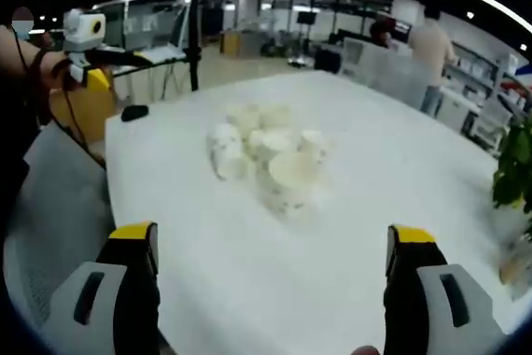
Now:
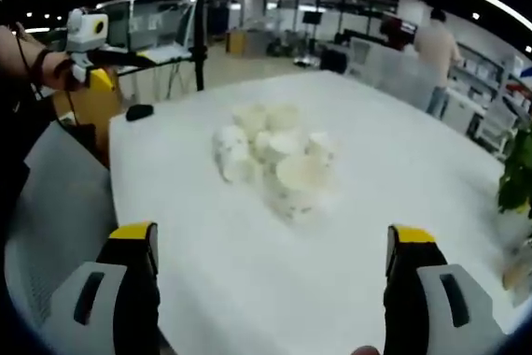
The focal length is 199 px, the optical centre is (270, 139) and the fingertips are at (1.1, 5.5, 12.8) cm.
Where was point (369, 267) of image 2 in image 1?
[367, 266]
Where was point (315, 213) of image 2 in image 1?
[309, 209]
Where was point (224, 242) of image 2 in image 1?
[219, 239]
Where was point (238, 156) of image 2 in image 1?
[232, 154]
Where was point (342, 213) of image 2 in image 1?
[336, 210]
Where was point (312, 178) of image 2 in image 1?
[305, 175]
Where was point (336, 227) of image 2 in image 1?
[329, 223]
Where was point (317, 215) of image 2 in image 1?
[311, 211]
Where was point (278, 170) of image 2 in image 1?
[270, 166]
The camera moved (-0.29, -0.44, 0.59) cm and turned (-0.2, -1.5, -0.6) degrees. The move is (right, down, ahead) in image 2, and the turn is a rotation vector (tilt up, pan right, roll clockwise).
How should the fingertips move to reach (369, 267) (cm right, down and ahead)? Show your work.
Same point in image 1: (367, 266)
Lens distortion: too large to triangulate
Depth ~ 21.4 cm
Right of the camera ~ 14.1 cm
Down from the camera ~ 18.3 cm
From the fingertips = (right, down, depth) - fingertips = (14.1, 18.3, 21.4) - (1.1, 5.5, 12.8) = (13.0, 12.8, 8.6) cm
Between the fingers? no
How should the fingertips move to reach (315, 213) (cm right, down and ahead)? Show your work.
Same point in image 1: (309, 209)
Lens distortion: small
Corrected for the turn = (309, 209) rotated by (0.2, 1.5, 0.6) degrees = (314, 209)
Disparity in y = 209 - 213 = -4 px, too small to triangulate
Depth ~ 30.0 cm
Right of the camera ~ 7.4 cm
Down from the camera ~ 11.9 cm
From the fingertips = (right, down, depth) - fingertips = (7.4, 11.9, 30.0) - (1.1, 5.5, 12.8) = (6.3, 6.4, 17.2) cm
Between the fingers? no
